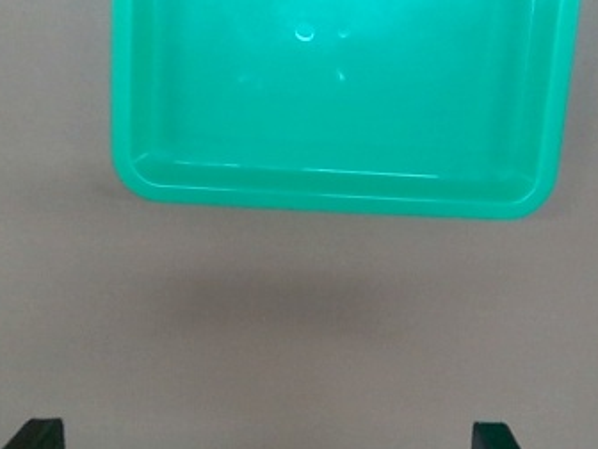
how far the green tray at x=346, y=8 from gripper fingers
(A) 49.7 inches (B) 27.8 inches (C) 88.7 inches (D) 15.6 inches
D
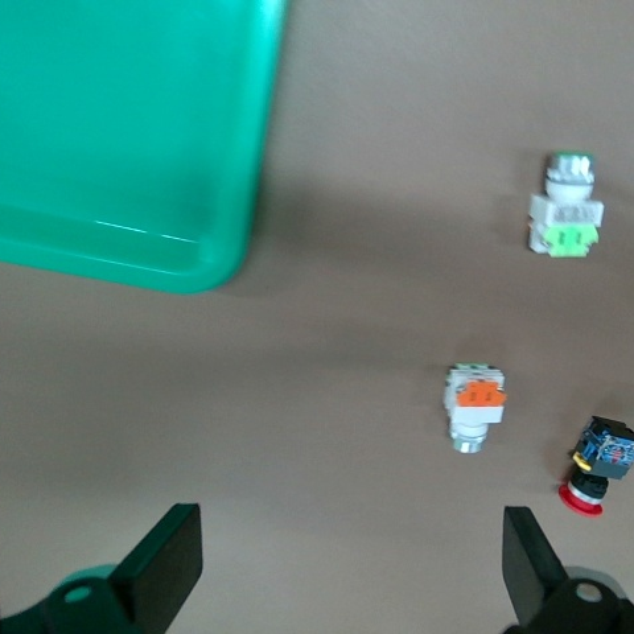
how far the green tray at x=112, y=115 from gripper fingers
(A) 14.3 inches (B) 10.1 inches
B
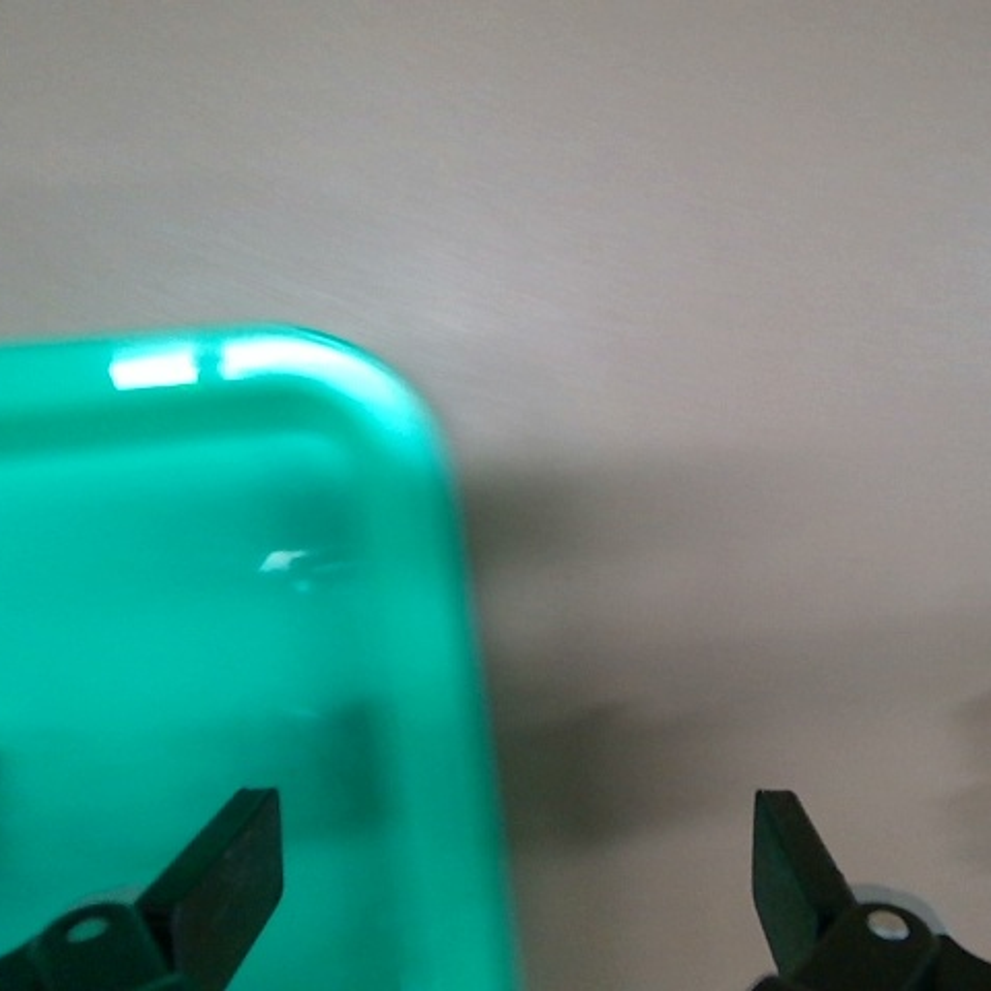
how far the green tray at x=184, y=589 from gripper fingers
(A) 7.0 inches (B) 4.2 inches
B
